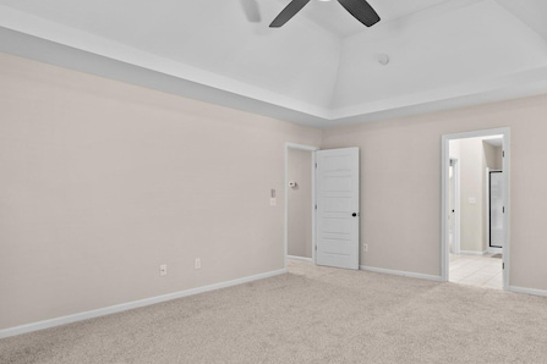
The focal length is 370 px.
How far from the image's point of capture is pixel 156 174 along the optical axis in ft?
14.5

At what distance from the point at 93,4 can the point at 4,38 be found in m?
0.76

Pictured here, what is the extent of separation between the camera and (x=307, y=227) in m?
6.92

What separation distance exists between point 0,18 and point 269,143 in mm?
3529

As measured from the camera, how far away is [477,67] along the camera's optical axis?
435cm

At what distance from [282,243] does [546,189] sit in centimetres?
364

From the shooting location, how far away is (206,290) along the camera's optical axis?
4.82 metres

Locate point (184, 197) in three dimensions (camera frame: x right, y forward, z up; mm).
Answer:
(-1096, 4680, -196)

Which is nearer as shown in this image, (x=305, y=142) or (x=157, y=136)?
(x=157, y=136)

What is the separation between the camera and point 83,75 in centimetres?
393

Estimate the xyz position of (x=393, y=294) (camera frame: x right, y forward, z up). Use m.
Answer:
(1.49, 4.51, -1.40)

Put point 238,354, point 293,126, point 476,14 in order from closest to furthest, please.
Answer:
1. point 238,354
2. point 476,14
3. point 293,126

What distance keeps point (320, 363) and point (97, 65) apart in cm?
336

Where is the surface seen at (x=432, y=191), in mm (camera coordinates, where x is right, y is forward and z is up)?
(2350, 5394, -140)

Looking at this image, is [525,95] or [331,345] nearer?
[331,345]

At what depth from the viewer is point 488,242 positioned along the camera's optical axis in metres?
8.06

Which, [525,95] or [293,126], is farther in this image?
[293,126]

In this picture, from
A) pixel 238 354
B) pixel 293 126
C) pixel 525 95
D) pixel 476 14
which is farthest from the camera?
pixel 293 126

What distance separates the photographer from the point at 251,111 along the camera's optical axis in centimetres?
546

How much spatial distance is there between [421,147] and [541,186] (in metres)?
1.63

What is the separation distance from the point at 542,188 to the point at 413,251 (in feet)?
6.22

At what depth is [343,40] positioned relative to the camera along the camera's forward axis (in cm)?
491

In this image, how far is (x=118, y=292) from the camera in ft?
13.3
